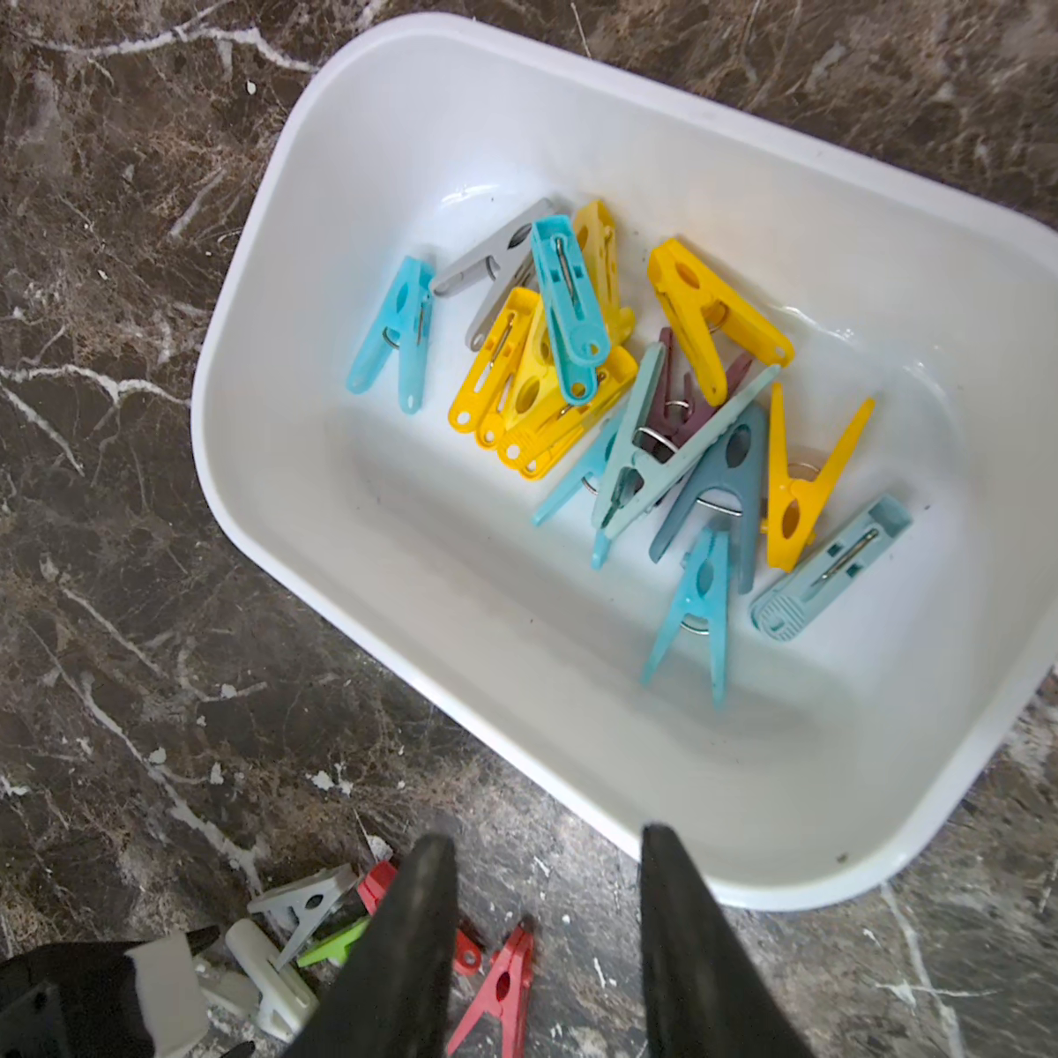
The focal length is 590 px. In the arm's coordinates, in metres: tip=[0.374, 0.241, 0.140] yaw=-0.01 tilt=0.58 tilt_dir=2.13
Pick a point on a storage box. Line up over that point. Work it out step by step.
Storage box: at (288, 301)
Where the gripper would land: (663, 687)
Gap right in the image ≈ -0.126 m
Gap up in the image ≈ 0.128 m
Image right, in the arm's axes = (cos(yaw), sin(yaw)) = (cos(-0.01), sin(-0.01)) = (1.000, -0.010)
Image up, in the arm's axes = (-sin(yaw), cos(yaw)) = (0.010, 1.000)
Move = gap right · image right + gap up · image up = -0.126 · (1.000, -0.010) + 0.128 · (0.010, 1.000) = (-0.125, 0.129) m
Target = tip + move = (0.374, 0.241) + (-0.125, 0.129) = (0.249, 0.370) m
Distance to move = √((-0.125)² + 0.129²) = 0.180 m
Already lined up (within 0.02 m)? 0.180 ≥ 0.02, so no
